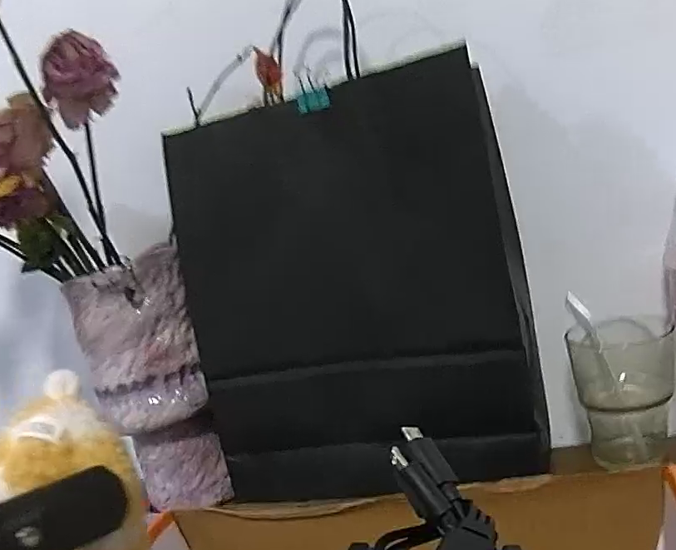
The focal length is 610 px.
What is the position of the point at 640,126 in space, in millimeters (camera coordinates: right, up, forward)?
(229, 128, 438)

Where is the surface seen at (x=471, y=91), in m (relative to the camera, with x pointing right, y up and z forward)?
(0.078, 0.116, 0.368)

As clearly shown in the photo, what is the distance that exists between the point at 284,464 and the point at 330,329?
0.388ft

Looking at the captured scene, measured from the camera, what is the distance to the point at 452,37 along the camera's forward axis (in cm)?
48.1

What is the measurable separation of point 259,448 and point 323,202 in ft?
0.657

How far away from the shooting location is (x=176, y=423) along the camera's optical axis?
53.1cm

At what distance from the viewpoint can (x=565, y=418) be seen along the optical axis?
49.7 cm

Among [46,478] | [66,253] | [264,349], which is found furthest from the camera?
[66,253]

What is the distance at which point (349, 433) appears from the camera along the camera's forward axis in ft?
1.479

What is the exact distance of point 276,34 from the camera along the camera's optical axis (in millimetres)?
534

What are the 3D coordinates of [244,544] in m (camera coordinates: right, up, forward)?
(-0.066, -0.175, 0.382)

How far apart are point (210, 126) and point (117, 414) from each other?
258 mm

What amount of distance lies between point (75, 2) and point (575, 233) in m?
0.581

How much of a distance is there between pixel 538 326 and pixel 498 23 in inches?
10.10

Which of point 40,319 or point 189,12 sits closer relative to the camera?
point 189,12

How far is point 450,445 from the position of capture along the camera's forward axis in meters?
0.420

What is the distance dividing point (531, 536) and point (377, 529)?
94 mm

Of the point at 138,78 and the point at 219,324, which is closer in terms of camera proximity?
the point at 219,324

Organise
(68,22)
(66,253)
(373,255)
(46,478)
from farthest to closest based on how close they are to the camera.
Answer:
1. (68,22)
2. (66,253)
3. (373,255)
4. (46,478)

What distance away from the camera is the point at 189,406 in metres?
0.518

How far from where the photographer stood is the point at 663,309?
1.505ft

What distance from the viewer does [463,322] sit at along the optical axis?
15.76 inches

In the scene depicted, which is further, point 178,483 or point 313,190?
point 178,483
